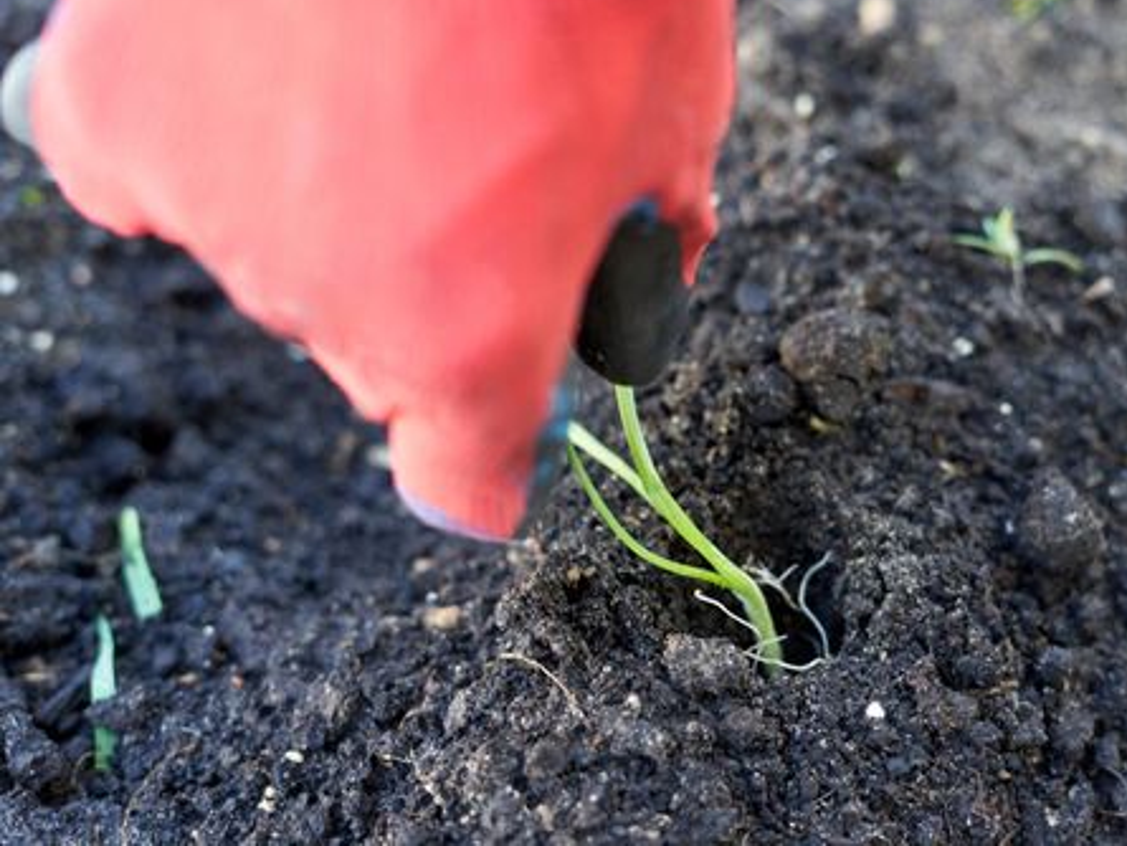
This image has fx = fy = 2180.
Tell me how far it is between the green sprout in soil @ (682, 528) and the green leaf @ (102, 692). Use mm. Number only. 124
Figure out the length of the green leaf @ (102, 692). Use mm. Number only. 30
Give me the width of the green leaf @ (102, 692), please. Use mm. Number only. 5
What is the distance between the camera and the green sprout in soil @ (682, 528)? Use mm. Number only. 373
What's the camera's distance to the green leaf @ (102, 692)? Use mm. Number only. 417
